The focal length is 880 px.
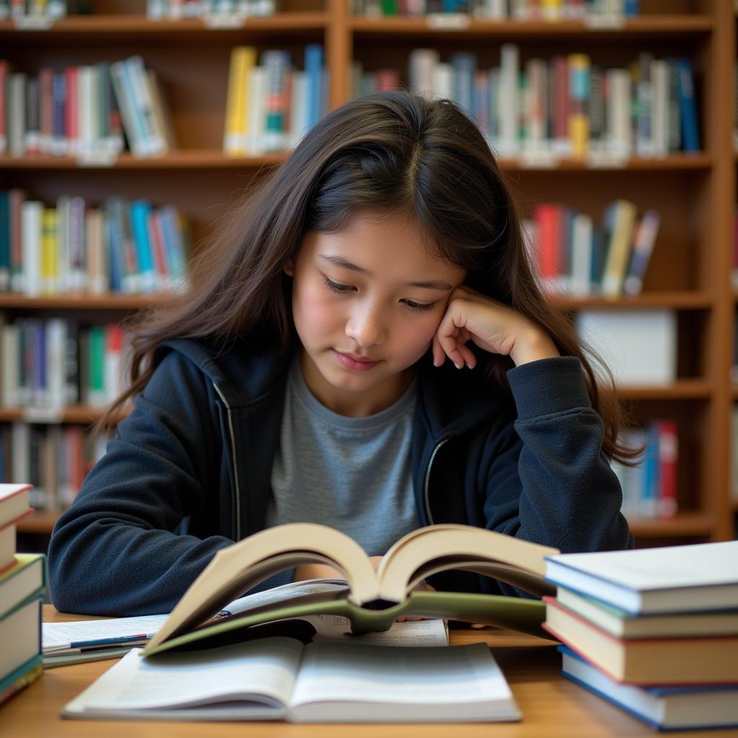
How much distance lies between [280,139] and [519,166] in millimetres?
749

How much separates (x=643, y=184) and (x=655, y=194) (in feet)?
0.17

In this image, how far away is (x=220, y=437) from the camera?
1.23 m

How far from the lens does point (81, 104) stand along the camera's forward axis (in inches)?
109

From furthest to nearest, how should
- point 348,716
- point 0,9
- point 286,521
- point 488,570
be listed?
point 0,9 > point 286,521 > point 488,570 > point 348,716

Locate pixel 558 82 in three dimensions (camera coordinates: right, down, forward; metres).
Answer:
(0.59, -0.89, 2.74)

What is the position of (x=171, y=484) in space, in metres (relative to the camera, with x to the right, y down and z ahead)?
(-0.25, 0.14, 1.10)

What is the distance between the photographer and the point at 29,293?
281cm

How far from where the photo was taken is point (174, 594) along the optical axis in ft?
2.96

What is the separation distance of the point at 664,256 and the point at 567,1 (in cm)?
89

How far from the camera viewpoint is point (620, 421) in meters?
1.33

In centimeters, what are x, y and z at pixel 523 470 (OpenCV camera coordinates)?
(19, 12, 106)

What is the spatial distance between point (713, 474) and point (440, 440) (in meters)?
1.85

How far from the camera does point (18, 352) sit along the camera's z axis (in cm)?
283

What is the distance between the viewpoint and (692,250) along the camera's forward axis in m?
2.98

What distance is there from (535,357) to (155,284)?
6.23ft

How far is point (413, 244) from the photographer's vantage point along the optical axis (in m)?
1.09

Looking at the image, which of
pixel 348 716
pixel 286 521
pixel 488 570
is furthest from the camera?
pixel 286 521

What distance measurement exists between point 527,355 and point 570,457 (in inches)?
6.7

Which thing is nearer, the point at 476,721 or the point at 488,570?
the point at 476,721

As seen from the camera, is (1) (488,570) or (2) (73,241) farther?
(2) (73,241)

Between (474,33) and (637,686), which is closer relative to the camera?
(637,686)

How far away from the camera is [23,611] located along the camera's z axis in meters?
0.69
